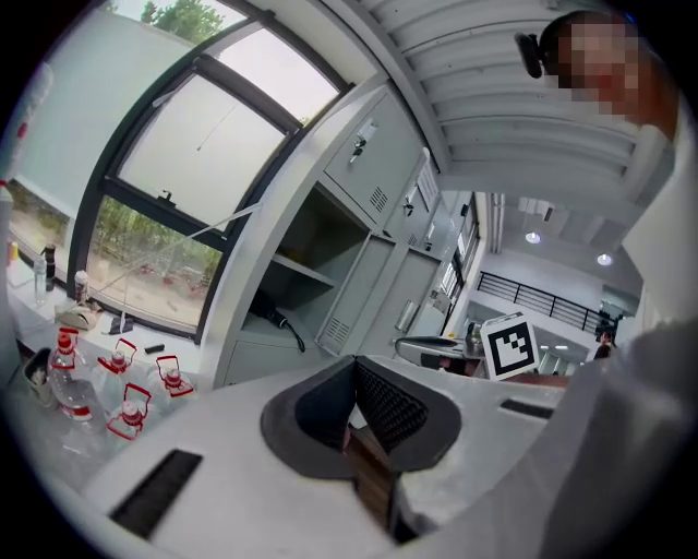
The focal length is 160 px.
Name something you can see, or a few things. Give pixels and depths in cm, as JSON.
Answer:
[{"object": "umbrella", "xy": [268, 316], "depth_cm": 47.5}]

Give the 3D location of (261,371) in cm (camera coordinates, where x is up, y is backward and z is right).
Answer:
(-28.1, -41.1, -26.5)

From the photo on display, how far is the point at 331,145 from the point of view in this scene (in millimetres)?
354

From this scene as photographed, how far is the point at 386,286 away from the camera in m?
0.476

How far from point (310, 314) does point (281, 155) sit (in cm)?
93.2

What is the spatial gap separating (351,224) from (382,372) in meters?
0.621

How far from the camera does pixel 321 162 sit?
0.357 m

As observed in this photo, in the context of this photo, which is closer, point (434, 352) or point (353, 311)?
point (434, 352)

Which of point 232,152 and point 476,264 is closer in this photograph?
point 232,152

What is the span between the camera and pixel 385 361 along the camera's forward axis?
95 mm

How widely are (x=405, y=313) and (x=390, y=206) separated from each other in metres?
0.375

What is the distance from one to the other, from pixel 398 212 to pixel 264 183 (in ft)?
2.543

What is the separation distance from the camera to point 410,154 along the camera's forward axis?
542mm

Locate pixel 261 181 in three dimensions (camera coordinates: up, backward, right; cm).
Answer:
(54.6, -80.3, -51.7)

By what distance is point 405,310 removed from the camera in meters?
0.452

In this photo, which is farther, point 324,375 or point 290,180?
point 290,180

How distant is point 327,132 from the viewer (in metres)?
0.439

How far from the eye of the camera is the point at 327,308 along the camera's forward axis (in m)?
0.566
